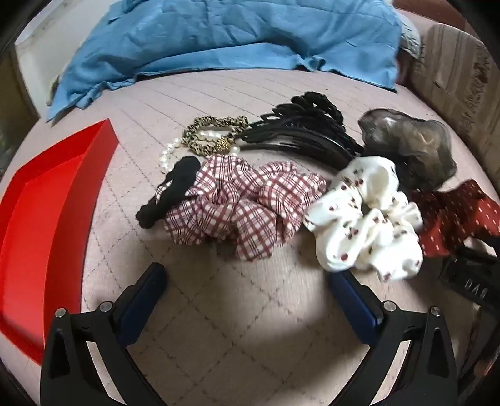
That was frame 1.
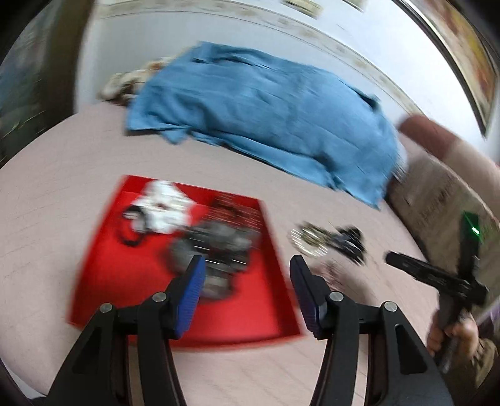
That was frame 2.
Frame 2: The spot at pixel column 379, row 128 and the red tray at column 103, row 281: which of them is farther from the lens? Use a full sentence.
Seen from the camera, of the spot at pixel column 379, row 128 and the red tray at column 103, row 281 the further one is the spot at pixel column 379, row 128.
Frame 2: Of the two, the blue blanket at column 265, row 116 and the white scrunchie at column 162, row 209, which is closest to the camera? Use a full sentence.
The blue blanket at column 265, row 116 and the white scrunchie at column 162, row 209 differ in depth, and the closer of them is the white scrunchie.
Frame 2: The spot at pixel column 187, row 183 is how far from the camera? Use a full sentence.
The distance from the camera to the spot at pixel column 187, row 183 comes out to 35.4 cm.
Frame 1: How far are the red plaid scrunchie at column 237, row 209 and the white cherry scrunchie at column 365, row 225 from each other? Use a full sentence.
The real-world distance between the red plaid scrunchie at column 237, row 209 and the white cherry scrunchie at column 365, row 225 is approximately 6.3 cm.
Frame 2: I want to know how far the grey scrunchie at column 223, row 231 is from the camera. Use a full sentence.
The distance between the lens and the grey scrunchie at column 223, row 231 is 21.7 cm.
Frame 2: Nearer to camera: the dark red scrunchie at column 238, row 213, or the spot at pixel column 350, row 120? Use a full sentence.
Between the dark red scrunchie at column 238, row 213 and the spot at pixel column 350, row 120, the one closer to the camera is the dark red scrunchie at column 238, row 213.
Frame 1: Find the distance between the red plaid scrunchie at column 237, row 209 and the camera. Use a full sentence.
The red plaid scrunchie at column 237, row 209 is at a depth of 9.1 cm.
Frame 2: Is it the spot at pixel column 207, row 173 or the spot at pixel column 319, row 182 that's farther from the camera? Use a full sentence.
Of the spot at pixel column 207, row 173 and the spot at pixel column 319, row 182, the one with the larger depth is the spot at pixel column 319, row 182.
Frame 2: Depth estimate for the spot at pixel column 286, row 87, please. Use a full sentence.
Judging by eye, the spot at pixel column 286, row 87 is 56.4 cm from the camera.
